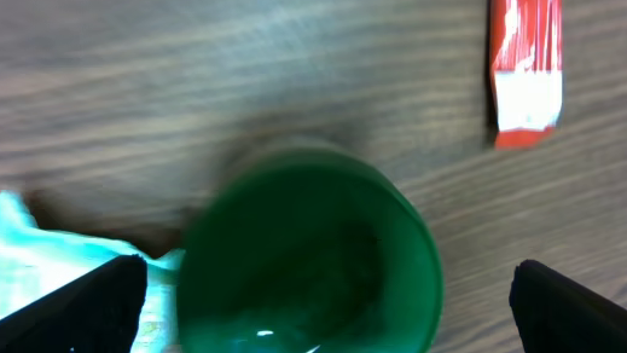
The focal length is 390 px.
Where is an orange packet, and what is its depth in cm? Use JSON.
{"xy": [526, 35], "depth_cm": 16.7}
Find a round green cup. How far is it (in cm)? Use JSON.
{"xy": [312, 270], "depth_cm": 8.8}
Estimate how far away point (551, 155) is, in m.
0.187
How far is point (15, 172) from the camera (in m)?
0.160
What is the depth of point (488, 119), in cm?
18.2
